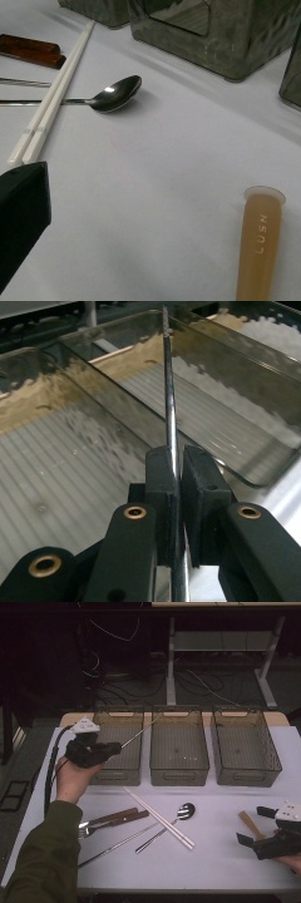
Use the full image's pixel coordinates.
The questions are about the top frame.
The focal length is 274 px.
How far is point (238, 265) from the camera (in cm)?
13.3
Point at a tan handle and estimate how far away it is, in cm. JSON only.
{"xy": [260, 247], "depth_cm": 12.4}
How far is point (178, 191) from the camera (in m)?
0.166
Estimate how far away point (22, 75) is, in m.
0.282
